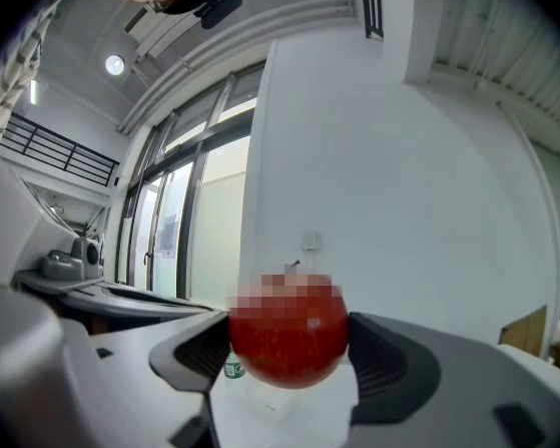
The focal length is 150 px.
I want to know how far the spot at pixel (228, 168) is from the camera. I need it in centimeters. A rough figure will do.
145 centimeters

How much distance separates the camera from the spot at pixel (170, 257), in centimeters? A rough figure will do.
144 centimeters

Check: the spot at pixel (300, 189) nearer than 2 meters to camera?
Yes

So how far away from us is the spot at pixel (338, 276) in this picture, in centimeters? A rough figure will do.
58 centimeters

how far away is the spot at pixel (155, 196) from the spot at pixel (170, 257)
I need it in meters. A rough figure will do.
1.16 meters

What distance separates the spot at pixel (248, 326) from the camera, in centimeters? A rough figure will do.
6 centimeters

